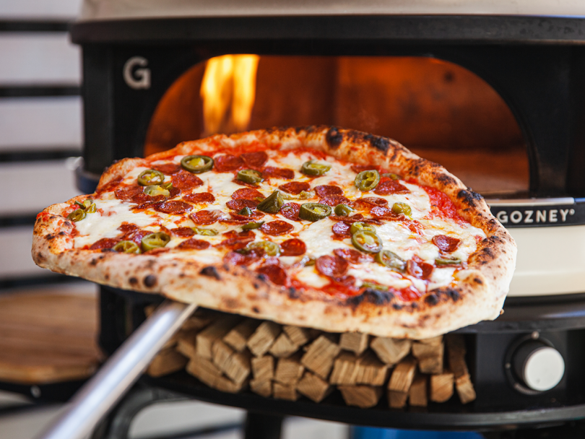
### The pizza at (292, 235) and the firewood stack: which is the larger item?
the pizza

### Longest side of the pizza crust — how long?
about 299mm

### whats closer to the camera the firewood stack or the pizza crust
the pizza crust

